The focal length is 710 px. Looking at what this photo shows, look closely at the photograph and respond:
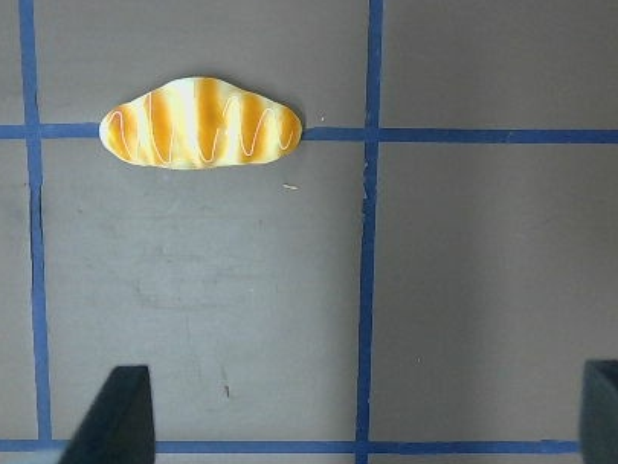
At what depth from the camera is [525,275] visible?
1.724ft

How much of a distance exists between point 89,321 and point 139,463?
416 millimetres

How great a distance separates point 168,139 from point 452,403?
0.941 feet

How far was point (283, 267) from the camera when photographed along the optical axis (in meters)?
0.522

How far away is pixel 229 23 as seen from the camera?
0.488 metres

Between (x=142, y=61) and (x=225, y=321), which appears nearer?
(x=142, y=61)

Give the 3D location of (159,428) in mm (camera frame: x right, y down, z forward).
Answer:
(-113, 148, 546)

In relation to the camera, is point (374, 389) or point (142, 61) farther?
point (374, 389)

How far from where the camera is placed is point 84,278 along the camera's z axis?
52.2 cm

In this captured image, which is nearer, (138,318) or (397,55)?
(397,55)

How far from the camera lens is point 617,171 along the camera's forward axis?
51.1cm

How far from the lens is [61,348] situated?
20.97 inches

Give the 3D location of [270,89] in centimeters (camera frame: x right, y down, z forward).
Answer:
(-2.7, -10.0, 49.7)

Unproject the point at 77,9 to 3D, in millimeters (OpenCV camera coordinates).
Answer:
(-159, -153, 486)

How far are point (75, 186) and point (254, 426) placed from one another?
0.221m

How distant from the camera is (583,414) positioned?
144mm

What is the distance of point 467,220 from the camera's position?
51.7 centimetres

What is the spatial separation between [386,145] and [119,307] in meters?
0.227

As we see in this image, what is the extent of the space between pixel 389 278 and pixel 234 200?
0.416ft

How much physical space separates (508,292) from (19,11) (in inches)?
15.75

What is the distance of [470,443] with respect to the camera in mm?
550
